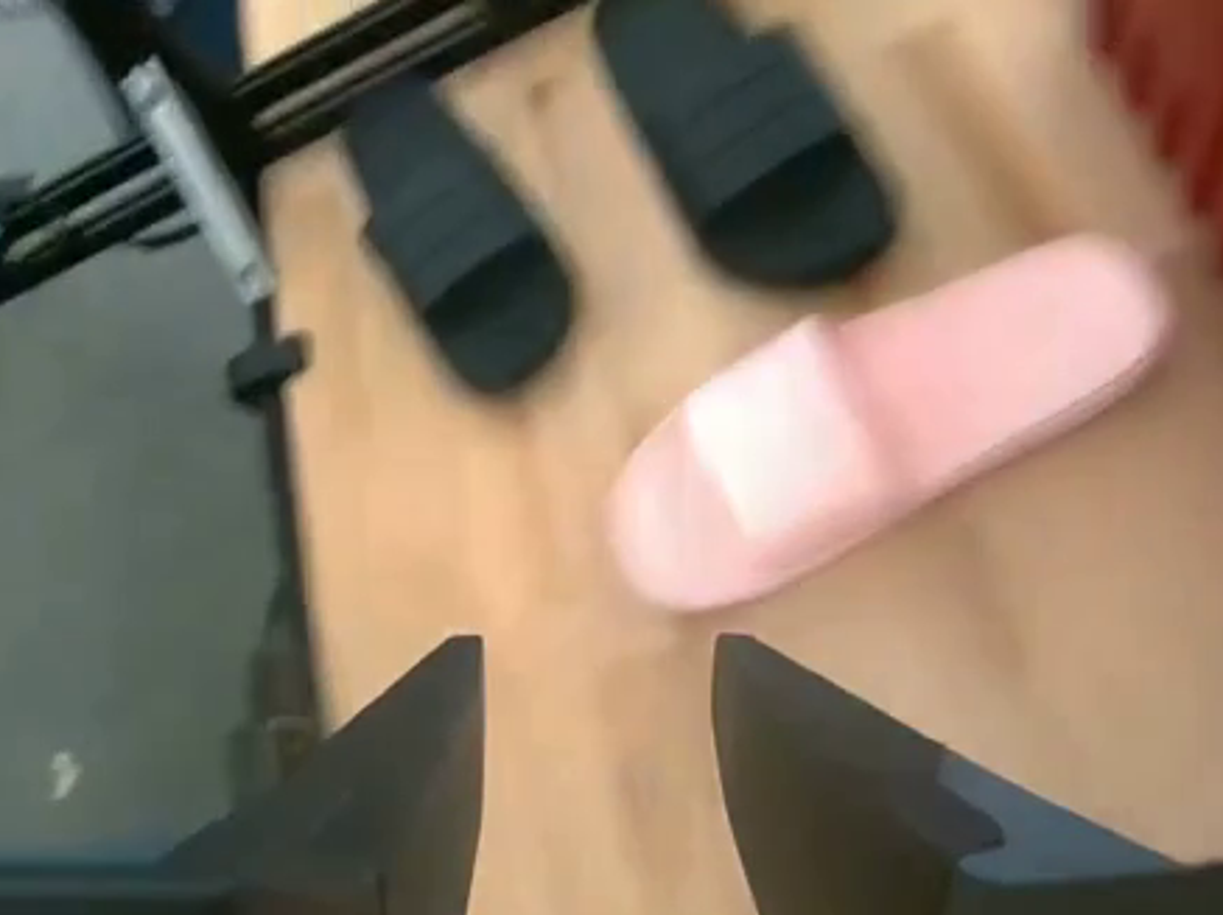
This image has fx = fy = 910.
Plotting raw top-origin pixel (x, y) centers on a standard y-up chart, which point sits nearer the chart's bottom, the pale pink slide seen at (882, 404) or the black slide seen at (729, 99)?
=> The black slide.
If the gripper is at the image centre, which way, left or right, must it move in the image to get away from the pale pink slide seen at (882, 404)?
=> Left.
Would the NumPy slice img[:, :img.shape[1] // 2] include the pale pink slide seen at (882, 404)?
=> No.
